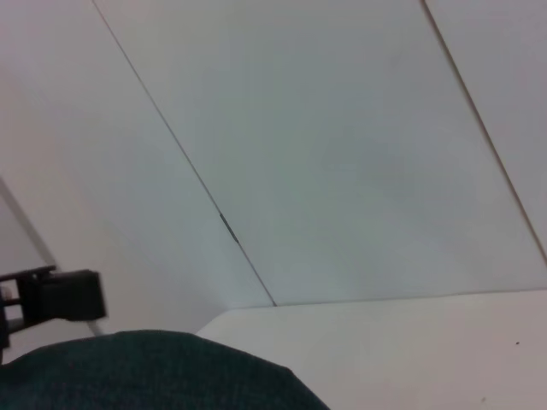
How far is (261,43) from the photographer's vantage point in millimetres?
455

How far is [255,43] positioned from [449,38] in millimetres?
174

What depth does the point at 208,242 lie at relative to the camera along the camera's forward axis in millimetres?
676

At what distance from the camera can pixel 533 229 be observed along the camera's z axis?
1.271 ft

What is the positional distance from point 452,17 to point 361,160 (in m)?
0.142

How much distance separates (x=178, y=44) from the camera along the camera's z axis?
523mm

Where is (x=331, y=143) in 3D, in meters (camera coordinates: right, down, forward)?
(0.047, -0.057, 0.463)

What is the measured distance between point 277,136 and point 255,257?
0.604 ft

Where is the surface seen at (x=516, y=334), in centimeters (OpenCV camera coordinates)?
(17.4, 9.4, 38.2)

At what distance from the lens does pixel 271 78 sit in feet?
1.535

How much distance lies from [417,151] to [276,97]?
140 millimetres

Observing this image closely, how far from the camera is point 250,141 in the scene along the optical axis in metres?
0.526

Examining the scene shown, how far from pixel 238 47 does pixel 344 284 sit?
0.861 ft

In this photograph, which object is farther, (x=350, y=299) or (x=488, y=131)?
(x=350, y=299)

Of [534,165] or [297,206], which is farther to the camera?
[297,206]

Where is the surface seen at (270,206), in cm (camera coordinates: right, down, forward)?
(-0.9, 0.0, 55.8)

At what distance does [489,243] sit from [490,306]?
0.054 m

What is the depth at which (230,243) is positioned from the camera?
25.41 inches

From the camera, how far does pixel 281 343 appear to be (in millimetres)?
558

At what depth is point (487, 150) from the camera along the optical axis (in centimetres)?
37.9

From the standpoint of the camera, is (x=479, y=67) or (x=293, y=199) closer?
(x=479, y=67)
